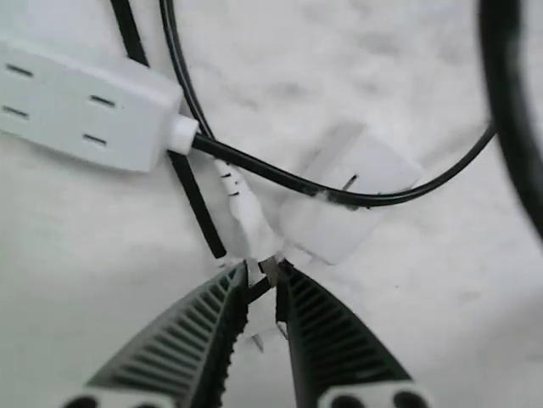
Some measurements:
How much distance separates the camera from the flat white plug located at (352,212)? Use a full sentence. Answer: The flat white plug located at (352,212) appears at a camera distance of 14.5 cm.
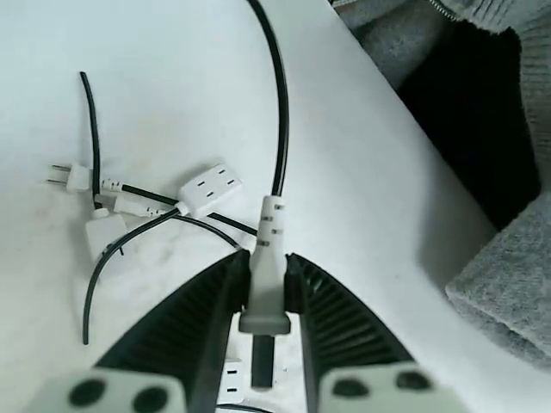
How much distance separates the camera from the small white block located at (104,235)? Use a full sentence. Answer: The small white block located at (104,235) appears at a camera distance of 30.0 cm.
